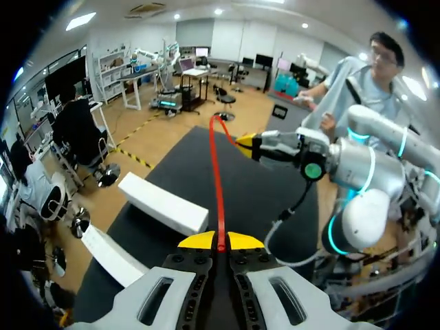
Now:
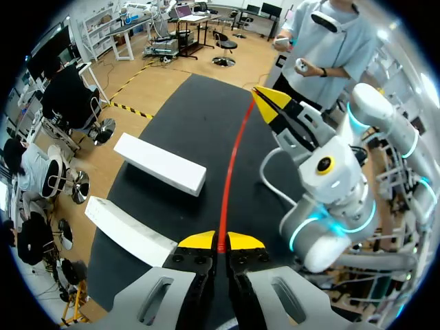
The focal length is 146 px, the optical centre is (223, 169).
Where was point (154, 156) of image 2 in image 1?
[157, 197]
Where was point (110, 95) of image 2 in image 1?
[117, 141]
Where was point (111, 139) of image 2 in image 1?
[115, 182]
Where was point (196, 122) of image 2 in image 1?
[199, 170]
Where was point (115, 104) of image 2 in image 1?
[122, 151]
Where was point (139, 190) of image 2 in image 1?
[140, 230]
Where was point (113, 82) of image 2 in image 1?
[121, 128]
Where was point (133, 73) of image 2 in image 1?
[139, 123]
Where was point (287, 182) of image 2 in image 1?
[290, 224]
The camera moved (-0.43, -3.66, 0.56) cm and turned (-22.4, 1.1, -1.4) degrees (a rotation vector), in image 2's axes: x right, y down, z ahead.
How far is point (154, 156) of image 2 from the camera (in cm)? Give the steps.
Same point in image 1: (157, 197)
Lens distortion: too large to triangulate
Depth by eye ≈ 34.1 cm
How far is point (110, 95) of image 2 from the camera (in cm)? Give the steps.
Same point in image 1: (117, 141)
Lens distortion: too large to triangulate
Depth by eye ≈ 142.5 cm
